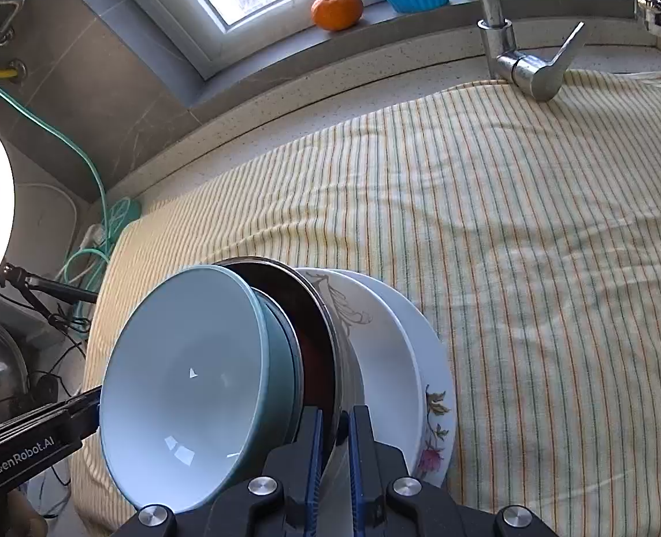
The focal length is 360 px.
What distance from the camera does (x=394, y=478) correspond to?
0.077 m

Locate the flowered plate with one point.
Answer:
(433, 420)

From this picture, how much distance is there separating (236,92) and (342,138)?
247 mm

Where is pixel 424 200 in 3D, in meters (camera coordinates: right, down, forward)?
(0.074, -0.055, 0.276)

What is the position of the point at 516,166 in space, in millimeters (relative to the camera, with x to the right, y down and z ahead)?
(150, -89, 258)

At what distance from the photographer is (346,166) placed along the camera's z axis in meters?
0.338

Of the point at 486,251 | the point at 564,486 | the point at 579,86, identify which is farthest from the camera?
the point at 579,86

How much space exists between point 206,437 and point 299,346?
6.2 centimetres

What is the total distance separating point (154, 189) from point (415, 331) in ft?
1.986

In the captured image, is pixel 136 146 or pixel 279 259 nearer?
pixel 279 259

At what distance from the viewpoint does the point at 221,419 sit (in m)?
0.142

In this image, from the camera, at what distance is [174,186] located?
22.71 inches

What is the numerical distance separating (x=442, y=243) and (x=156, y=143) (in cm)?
55.1

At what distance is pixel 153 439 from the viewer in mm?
140

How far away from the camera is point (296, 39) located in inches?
19.30

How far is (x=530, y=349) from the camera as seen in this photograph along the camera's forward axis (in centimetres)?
18.8

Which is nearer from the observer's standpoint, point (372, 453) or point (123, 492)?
point (372, 453)

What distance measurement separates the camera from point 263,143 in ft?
1.678
